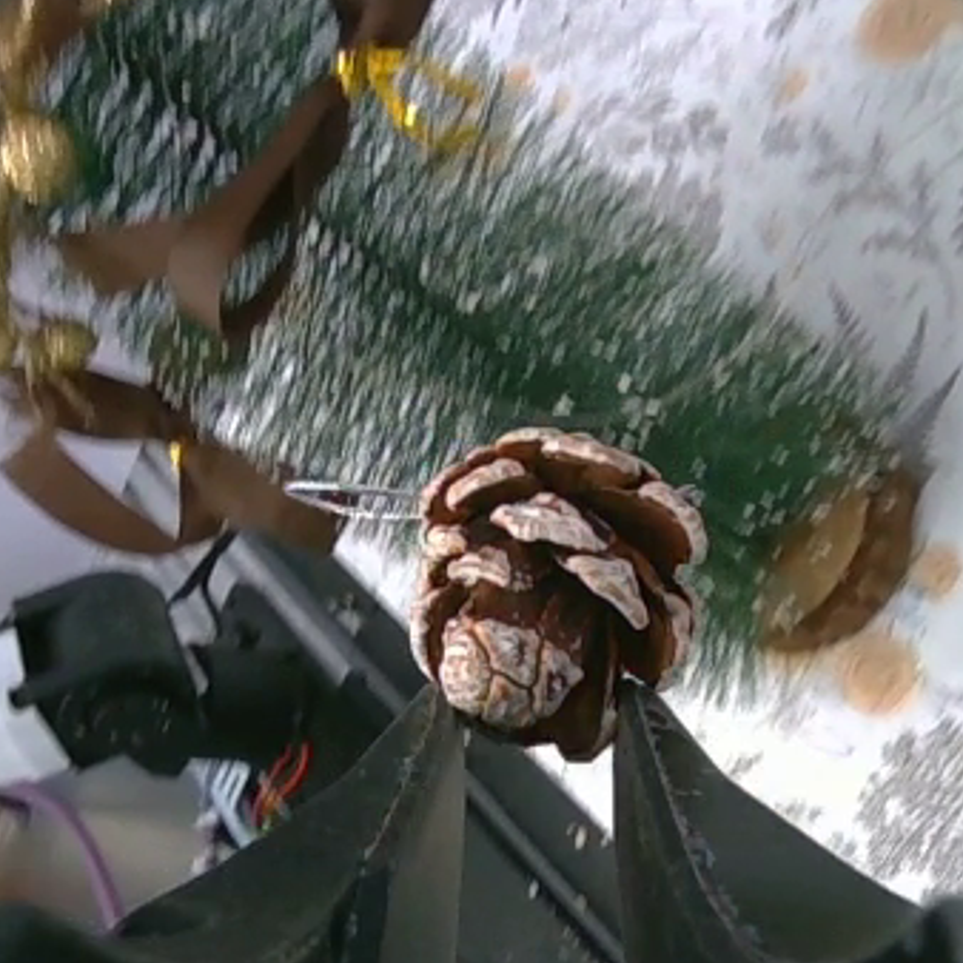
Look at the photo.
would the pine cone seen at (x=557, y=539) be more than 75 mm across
No.
